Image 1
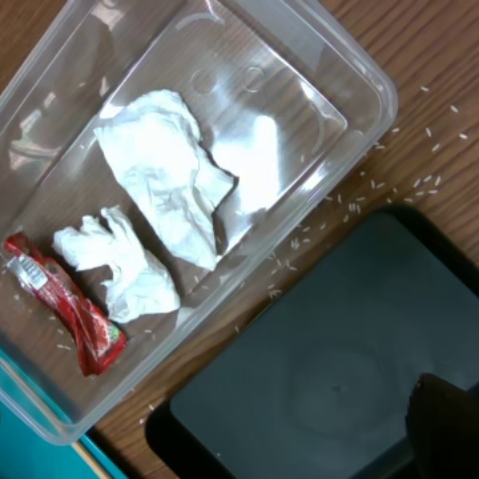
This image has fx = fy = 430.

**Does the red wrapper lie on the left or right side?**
left

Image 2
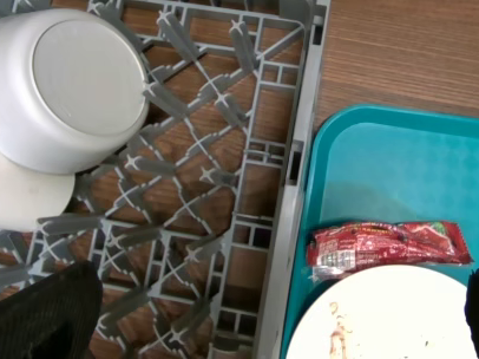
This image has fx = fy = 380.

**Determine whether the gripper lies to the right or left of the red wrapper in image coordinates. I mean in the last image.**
left

